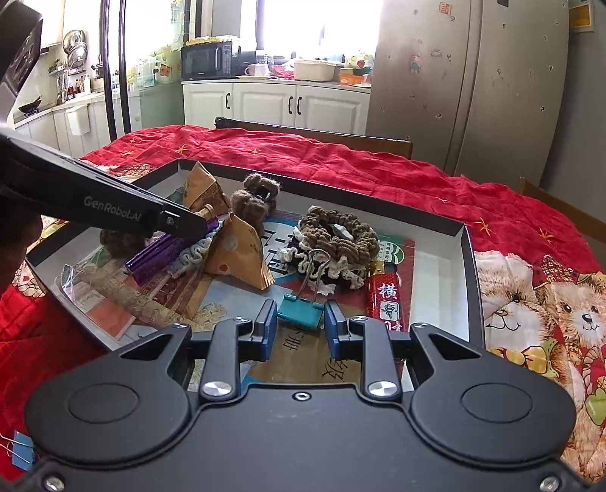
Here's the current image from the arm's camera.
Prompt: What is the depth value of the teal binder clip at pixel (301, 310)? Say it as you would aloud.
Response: sixteen centimetres

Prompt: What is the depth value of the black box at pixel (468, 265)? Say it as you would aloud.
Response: nineteen centimetres

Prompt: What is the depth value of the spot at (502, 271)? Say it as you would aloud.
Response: twenty-two centimetres

